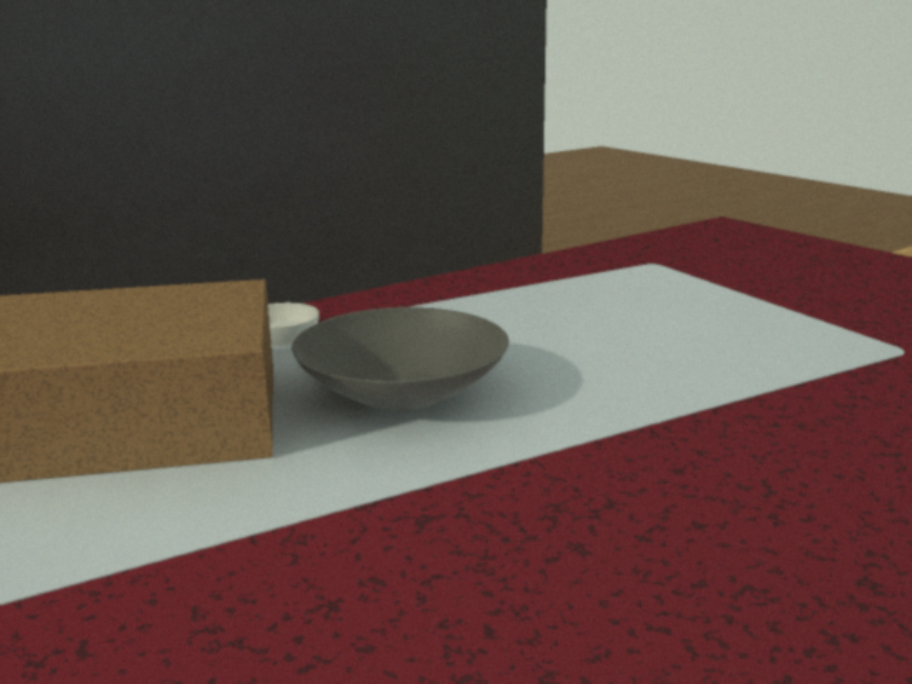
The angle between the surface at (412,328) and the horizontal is 45 deg.
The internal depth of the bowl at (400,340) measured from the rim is 30 mm.
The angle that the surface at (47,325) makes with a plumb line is 90 deg.
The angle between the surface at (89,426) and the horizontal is 90 deg.
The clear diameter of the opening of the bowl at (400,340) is 122 mm.
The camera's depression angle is 20 deg.
